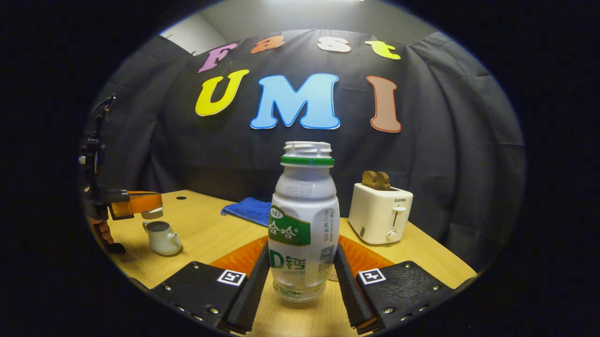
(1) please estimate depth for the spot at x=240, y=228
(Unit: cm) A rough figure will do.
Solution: It's 39 centimeters away.
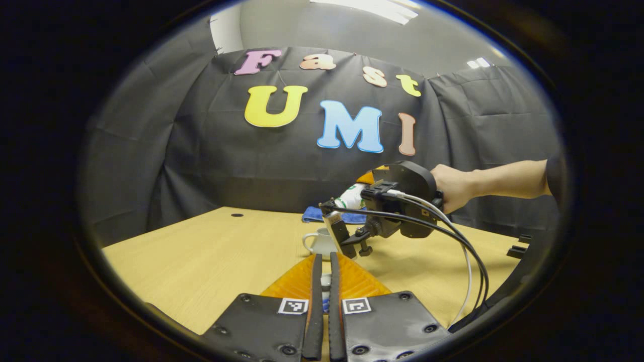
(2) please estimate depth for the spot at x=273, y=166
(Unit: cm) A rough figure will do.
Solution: It's 82 centimeters away.
